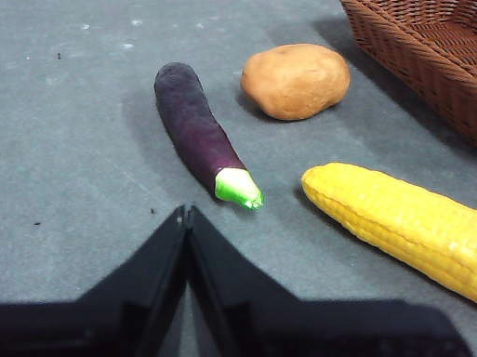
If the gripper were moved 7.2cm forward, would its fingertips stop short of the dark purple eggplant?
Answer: Yes
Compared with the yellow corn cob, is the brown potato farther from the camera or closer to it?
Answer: Farther
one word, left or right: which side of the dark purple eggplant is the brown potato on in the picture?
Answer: Right
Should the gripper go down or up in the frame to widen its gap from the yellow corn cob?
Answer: Up
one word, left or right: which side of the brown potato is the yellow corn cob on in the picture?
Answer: Right
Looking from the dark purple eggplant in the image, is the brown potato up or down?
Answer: Up
